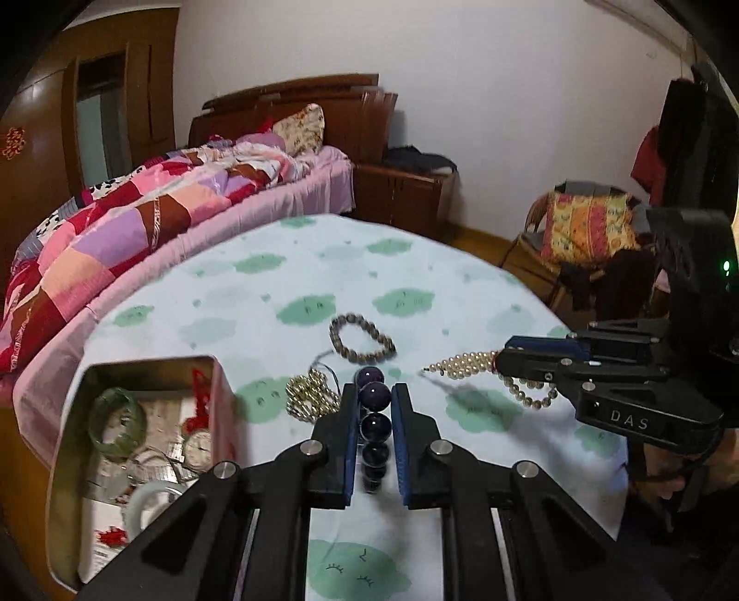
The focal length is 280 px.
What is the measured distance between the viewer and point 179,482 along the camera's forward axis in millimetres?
146

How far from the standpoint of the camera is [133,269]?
60.4 cm

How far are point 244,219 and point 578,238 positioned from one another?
1258 mm

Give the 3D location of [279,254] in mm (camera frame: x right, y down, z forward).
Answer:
(-132, -91, 379)

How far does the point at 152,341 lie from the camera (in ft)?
0.80

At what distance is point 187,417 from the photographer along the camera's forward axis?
190 millimetres

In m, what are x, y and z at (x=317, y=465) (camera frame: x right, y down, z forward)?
(-0.016, 0.043, 0.075)

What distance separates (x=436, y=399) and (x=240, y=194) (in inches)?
44.18

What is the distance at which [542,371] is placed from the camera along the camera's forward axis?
0.14 m

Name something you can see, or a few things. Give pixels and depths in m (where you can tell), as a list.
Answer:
- open tin box (138, 370): 0.177 m
- patchwork quilt (115, 236)
- green bangle (115, 423)
- gold bead chain (306, 395)
- dark purple bead bracelet (372, 423)
- grey-brown bead bracelet (363, 334)

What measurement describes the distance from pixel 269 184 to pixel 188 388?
1174mm

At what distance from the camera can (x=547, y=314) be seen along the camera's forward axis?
308 millimetres

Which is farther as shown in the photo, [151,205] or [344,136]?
[344,136]

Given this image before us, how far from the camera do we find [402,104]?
1.45m

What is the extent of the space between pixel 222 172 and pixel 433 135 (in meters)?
1.29

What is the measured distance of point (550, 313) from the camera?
312 millimetres

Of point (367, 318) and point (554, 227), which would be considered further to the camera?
point (554, 227)

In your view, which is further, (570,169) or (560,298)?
(570,169)
